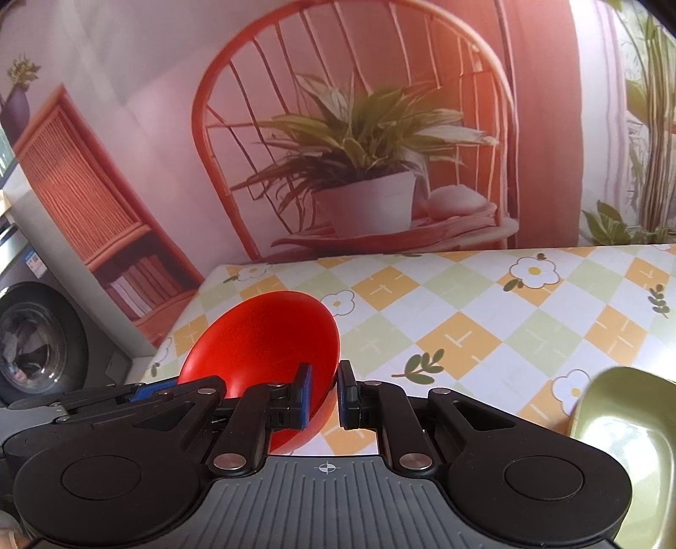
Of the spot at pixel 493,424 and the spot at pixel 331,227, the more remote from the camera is the spot at pixel 331,227.
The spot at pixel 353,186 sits 42 centimeters from the camera.
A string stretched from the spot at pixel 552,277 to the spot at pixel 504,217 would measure 17 centimeters.
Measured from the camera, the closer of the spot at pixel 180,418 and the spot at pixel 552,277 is the spot at pixel 180,418.
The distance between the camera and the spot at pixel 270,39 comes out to 26 centimeters.
